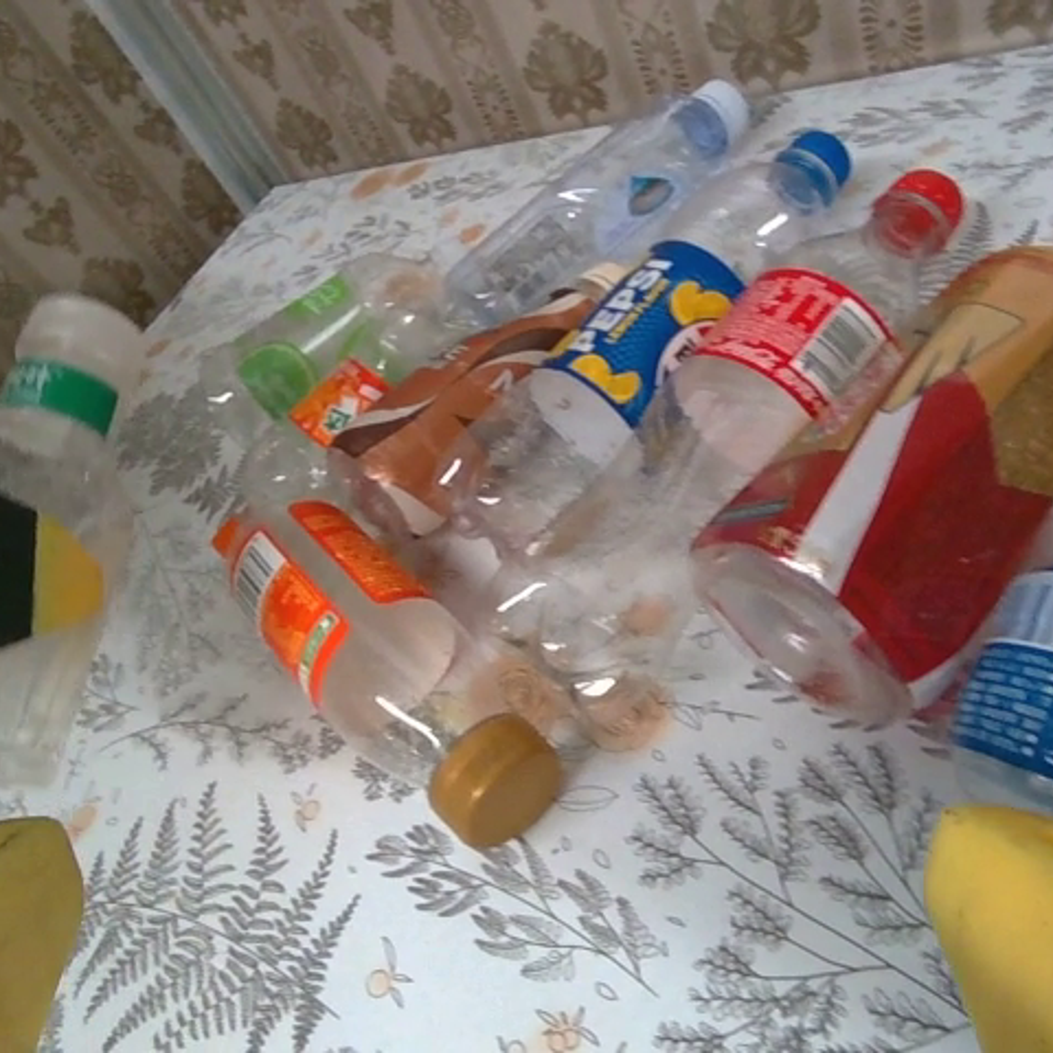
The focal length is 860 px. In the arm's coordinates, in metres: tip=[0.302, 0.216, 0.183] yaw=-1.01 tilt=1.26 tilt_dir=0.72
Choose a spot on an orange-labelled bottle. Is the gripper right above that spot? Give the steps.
Orange-labelled bottle: at (358, 626)
Spot straight below the gripper: below the image
Gap right in the image ≈ -0.102 m
Gap up in the image ≈ 0.141 m
Image right, in the arm's axes = (cos(yaw), sin(yaw)) = (cos(-1.01), sin(-1.01)) = (0.532, -0.847)
Image up, in the arm's axes = (-sin(yaw), cos(yaw)) = (0.847, 0.532)
Move = gap right × image right + gap up × image up = -0.102 × (0.532, -0.847) + 0.141 × (0.847, 0.532) = (0.065, 0.161) m
New position = tip + move = (0.302, 0.216) + (0.065, 0.161) = (0.367, 0.377) m
Distance to move = √(0.065² + 0.161²) = 0.174 m
Lined up (within 0.02 m)? 0.174 ≥ 0.02, so no
